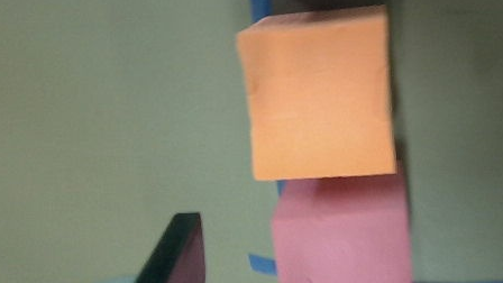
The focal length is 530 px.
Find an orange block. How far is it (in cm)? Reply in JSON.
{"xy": [317, 66], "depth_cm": 19.5}
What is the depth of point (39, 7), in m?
0.274
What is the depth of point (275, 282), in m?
0.301
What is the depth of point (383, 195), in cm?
21.8
